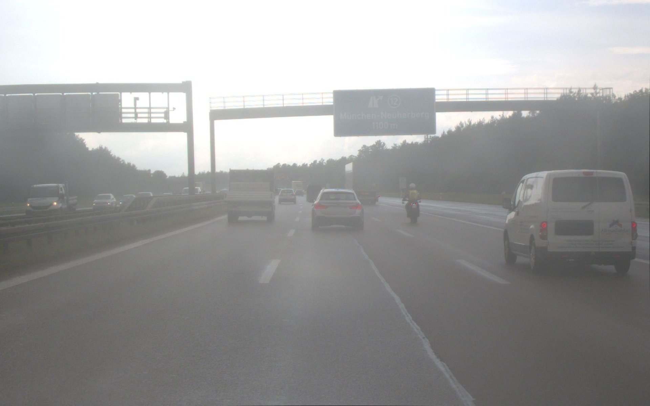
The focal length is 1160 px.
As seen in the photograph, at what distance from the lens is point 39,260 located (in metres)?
22.9

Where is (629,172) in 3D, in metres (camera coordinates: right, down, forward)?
(4.93, -0.42, 18.66)

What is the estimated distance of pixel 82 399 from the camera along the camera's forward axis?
8.27 meters

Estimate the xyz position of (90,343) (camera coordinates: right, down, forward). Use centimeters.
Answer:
(-222, 138, 1109)

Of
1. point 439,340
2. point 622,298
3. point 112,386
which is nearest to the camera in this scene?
point 112,386

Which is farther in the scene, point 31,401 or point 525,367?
point 525,367

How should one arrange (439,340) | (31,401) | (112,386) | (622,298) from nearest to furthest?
(31,401), (112,386), (439,340), (622,298)

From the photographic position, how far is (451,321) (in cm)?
1294

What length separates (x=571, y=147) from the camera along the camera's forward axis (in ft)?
61.0

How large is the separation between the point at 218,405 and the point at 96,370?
1.79 meters

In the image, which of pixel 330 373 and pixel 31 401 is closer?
pixel 31 401

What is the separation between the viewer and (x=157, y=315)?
1328 centimetres

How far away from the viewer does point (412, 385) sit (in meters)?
8.76

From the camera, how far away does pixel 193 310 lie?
14.2 metres

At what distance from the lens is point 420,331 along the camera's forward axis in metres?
11.9

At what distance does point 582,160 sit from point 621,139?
70 centimetres

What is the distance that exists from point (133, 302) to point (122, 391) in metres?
6.54

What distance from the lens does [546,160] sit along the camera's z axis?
1850 centimetres

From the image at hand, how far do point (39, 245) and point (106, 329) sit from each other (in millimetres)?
12650

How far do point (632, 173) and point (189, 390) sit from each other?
39.6 ft

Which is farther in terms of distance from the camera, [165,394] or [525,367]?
[525,367]

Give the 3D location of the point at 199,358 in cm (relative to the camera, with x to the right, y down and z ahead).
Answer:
(-107, 138, 1006)

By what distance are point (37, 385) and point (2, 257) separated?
45.2 ft
